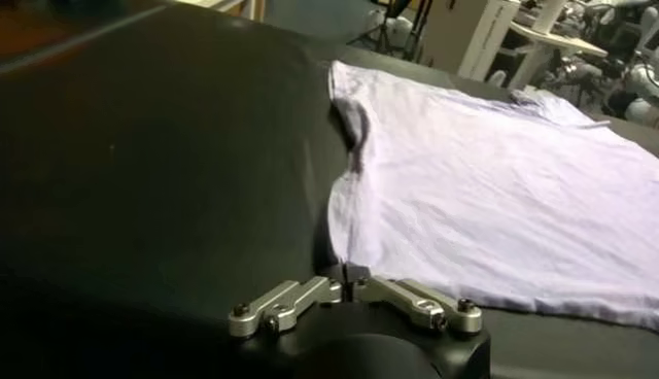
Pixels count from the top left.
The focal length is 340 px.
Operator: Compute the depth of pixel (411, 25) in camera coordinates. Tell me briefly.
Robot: The camera sees pixel (411, 25) at a depth of 3.467 m.
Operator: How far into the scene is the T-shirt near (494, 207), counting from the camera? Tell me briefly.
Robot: The distance from the camera to the T-shirt near (494, 207) is 0.331 m.
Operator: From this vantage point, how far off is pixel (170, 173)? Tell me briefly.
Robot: Looking through the camera, pixel (170, 173) is about 0.270 m away.
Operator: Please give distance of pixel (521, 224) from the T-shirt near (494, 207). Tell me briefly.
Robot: distance from pixel (521, 224) to the T-shirt near (494, 207) is roughly 0.028 m
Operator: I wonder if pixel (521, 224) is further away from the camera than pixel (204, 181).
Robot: Yes
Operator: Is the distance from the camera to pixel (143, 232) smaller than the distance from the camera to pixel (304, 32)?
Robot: Yes
